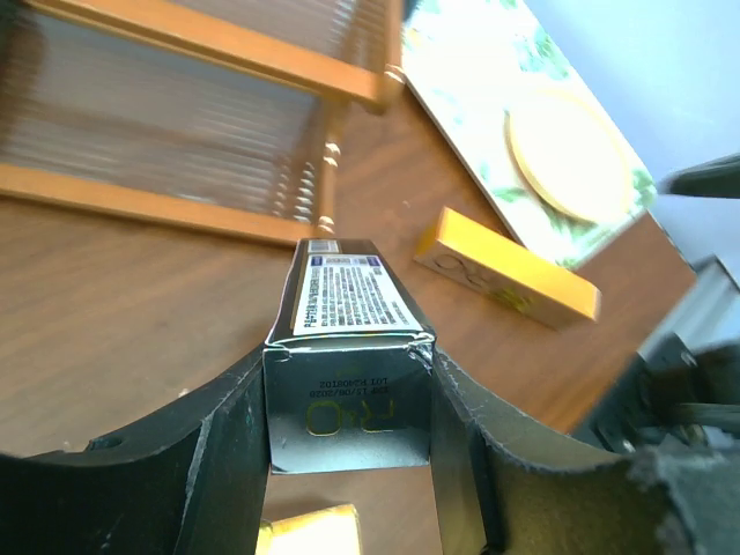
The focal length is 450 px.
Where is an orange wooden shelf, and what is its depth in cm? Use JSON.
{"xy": [198, 202], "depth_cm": 35.3}
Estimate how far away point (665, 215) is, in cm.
68.2
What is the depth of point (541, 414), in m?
0.443
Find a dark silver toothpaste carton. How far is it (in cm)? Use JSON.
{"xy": [348, 303], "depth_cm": 14.7}
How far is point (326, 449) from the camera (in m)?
0.123
